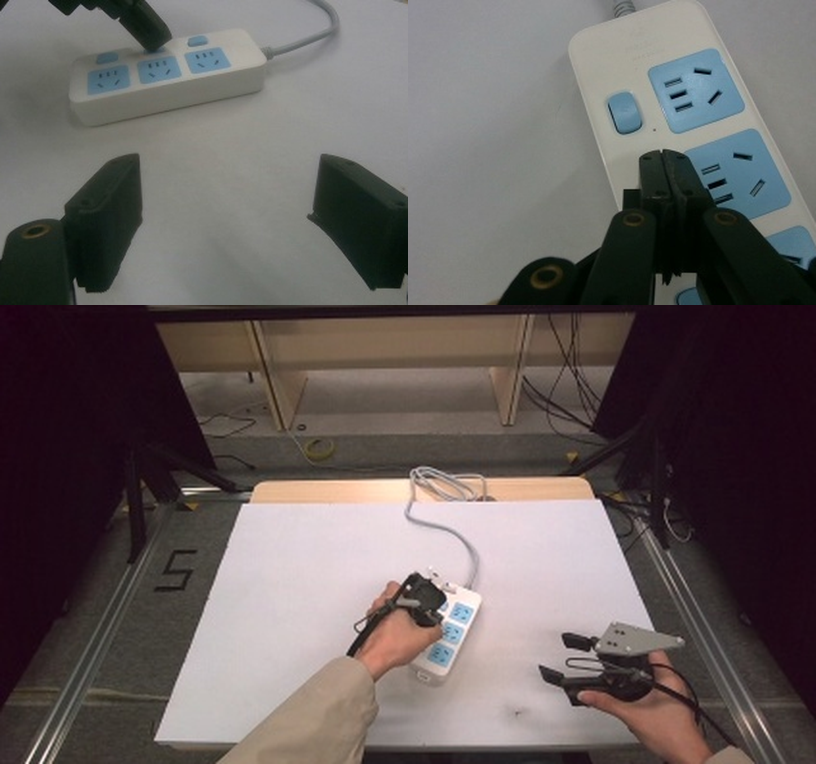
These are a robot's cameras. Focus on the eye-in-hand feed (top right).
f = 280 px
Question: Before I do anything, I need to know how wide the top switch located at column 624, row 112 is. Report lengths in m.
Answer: Roughly 0.012 meters

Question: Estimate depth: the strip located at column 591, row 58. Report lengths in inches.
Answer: Roughly 5.3 inches

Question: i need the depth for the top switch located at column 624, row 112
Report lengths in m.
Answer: Roughly 0.123 meters

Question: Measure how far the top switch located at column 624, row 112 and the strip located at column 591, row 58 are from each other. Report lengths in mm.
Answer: Roughly 34 millimeters

